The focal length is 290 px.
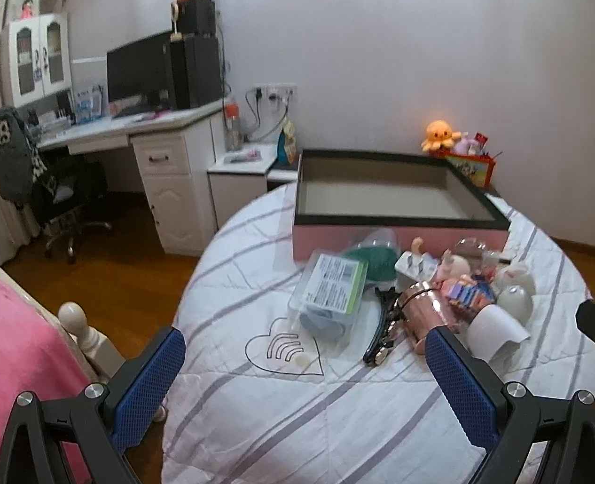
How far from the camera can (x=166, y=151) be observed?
3.708ft

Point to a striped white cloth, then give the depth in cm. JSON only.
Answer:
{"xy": [291, 410], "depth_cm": 18.9}

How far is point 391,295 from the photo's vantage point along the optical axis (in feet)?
0.908

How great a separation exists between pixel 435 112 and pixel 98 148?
68.75 inches

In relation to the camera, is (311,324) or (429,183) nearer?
(311,324)

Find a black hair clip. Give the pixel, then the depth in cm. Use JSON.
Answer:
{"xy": [382, 326], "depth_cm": 24.5}

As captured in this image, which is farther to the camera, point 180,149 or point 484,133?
point 484,133

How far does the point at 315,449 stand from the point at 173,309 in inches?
45.66

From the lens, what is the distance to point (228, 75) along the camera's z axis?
1.388m

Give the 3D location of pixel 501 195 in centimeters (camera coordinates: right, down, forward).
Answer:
(123.7, -28.3, 142.8)

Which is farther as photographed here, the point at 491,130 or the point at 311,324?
the point at 491,130

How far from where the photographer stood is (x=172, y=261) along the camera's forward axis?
1.439m

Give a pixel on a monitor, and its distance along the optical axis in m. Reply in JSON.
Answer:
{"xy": [140, 72], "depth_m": 1.276}

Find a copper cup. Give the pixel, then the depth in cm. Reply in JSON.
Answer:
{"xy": [422, 314], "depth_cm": 22.5}

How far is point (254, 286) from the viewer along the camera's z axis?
297mm

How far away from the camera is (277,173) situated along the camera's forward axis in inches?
52.31

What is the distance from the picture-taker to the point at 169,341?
92 millimetres

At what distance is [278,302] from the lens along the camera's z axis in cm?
27.9

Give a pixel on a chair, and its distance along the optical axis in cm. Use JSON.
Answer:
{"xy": [56, 199], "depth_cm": 123.9}

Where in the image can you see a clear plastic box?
[332,293]

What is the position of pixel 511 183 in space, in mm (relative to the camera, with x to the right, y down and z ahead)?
(1281, -357, 1372)

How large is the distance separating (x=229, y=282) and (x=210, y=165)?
1.189 metres

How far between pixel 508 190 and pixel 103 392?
6.315ft
